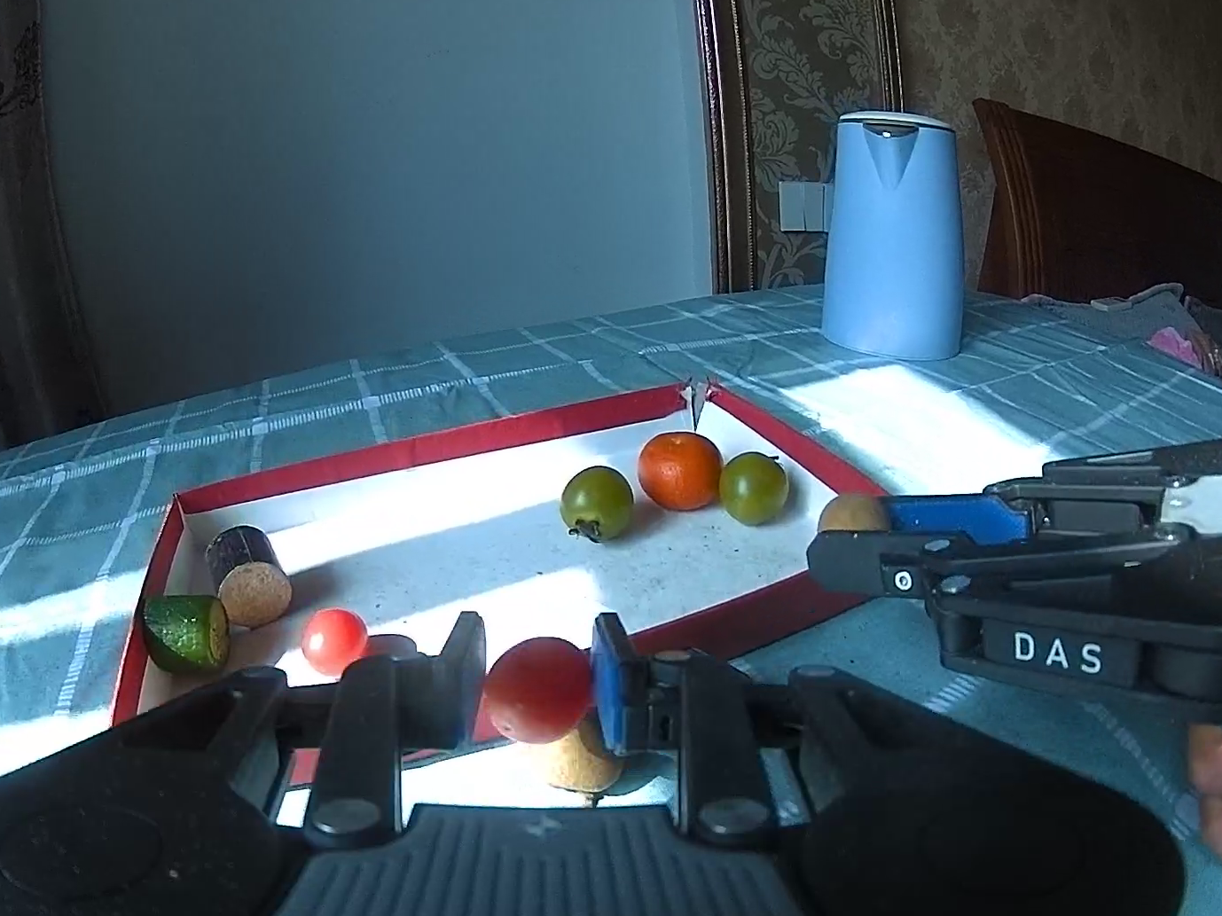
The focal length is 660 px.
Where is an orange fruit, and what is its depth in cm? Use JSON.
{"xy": [680, 465], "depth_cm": 32.4}
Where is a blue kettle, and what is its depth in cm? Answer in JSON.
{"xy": [896, 221], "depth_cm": 51.3}
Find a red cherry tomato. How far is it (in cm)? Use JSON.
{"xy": [537, 689], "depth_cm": 14.1}
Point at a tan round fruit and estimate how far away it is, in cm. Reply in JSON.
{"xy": [848, 513], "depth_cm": 18.9}
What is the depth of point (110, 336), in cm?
111.4
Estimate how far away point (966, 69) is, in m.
0.991
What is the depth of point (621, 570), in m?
0.296
